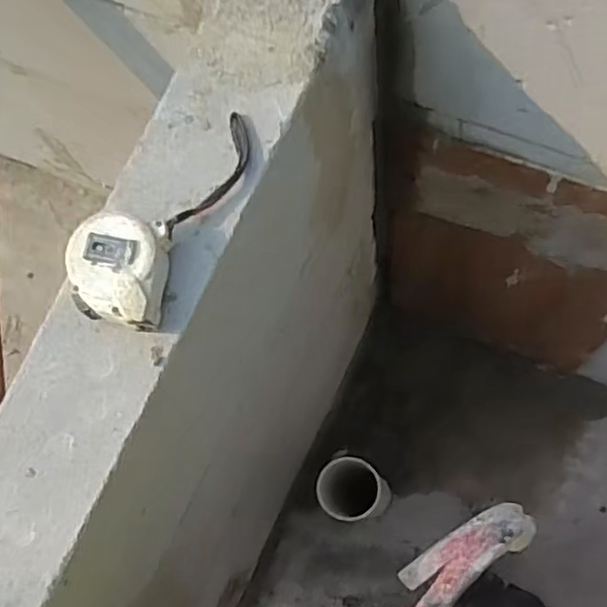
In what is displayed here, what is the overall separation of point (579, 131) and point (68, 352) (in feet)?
1.68

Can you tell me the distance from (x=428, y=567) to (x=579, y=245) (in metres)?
0.64

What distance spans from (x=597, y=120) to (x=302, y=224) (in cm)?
29.7

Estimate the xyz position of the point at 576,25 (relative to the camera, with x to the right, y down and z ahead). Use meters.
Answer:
(0.221, -0.217, 0.545)

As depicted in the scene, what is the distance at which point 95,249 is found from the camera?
0.45 metres

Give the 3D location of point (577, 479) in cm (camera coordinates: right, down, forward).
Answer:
(54.5, 35.3, 119.2)

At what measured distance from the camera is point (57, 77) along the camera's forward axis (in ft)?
3.83

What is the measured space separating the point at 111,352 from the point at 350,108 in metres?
0.32

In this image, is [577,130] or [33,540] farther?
[577,130]

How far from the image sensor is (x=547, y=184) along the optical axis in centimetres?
72.3

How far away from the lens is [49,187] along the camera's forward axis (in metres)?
1.52

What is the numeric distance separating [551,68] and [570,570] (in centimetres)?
95.2

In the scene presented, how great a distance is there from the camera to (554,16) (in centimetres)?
54.7

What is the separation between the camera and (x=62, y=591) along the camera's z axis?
0.42 meters

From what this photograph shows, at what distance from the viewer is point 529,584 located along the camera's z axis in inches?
44.78

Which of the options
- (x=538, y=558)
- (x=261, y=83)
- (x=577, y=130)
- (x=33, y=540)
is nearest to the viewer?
(x=33, y=540)

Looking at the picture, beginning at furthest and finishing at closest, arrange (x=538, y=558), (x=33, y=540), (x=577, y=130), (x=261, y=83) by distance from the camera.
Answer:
(x=538, y=558) → (x=577, y=130) → (x=261, y=83) → (x=33, y=540)

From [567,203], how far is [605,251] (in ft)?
0.34

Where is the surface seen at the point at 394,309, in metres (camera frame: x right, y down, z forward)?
(0.178, 0.020, 1.234)

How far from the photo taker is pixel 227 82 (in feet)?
1.70

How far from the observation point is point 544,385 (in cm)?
123.8

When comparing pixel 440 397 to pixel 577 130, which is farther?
pixel 440 397
